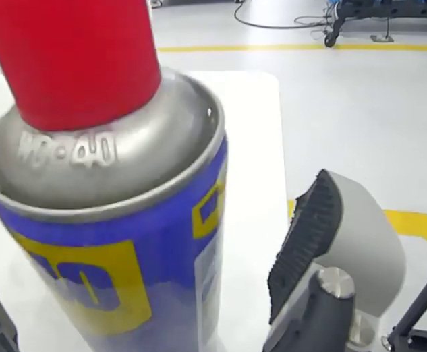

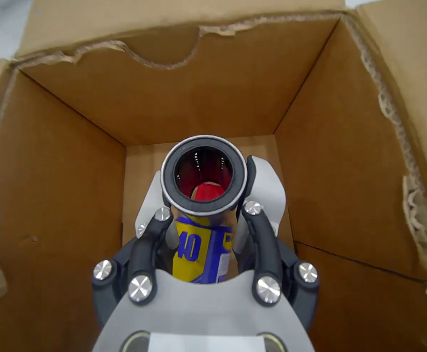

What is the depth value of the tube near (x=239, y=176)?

10.1 centimetres

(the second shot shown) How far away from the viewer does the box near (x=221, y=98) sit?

16.2 centimetres

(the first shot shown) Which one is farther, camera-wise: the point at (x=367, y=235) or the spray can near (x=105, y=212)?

the point at (x=367, y=235)

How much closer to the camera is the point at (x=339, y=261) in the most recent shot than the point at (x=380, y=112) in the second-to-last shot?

137.6 centimetres

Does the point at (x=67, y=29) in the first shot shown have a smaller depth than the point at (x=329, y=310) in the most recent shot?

yes

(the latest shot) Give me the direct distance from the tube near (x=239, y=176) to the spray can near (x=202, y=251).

7.5 centimetres

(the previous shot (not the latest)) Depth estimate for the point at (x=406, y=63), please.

188.5 centimetres

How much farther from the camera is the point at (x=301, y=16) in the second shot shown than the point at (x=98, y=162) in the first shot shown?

2.8 centimetres

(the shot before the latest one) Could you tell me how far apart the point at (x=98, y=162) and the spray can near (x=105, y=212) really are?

1.1 centimetres

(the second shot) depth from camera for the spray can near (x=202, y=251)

13.7 centimetres

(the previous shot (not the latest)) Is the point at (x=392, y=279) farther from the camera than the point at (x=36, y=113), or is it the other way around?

the point at (x=392, y=279)

